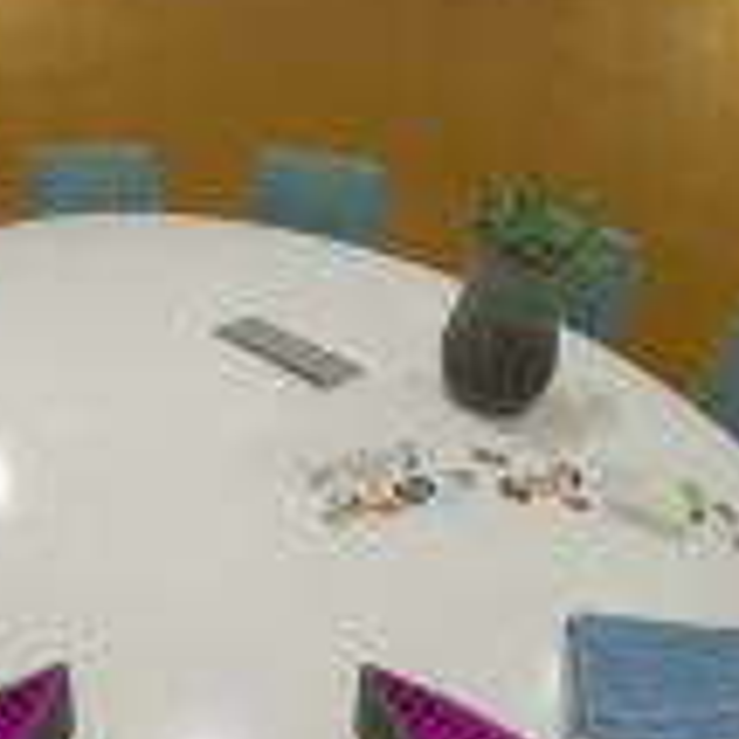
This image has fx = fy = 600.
I'm wondering how far the table @ column 141, row 542 is from the potted plant @ column 514, row 307. No need to be exact.

647 millimetres

I wonder if the wood-panelled wall @ column 279, row 24 is further away from the camera than the towel @ column 680, row 701. (yes/no)

yes

i need the depth for the potted plant @ column 514, row 307
No need to be exact.

937 millimetres

What depth would a depth sensor at the camera report for the surface at column 362, row 203? No need to be exact.

2087 millimetres

Measure how far the towel @ column 680, row 701 and the wood-panelled wall @ column 279, row 24 are from each other. No need to be exact.

3546 millimetres

The surface at column 127, row 3: more than 7000 millimetres from the lens or not? (yes/no)

no

Is the distance from the camera to the surface at column 17, row 466 smaller than the distance from the camera to the surface at column 714, row 493? (yes/no)

yes

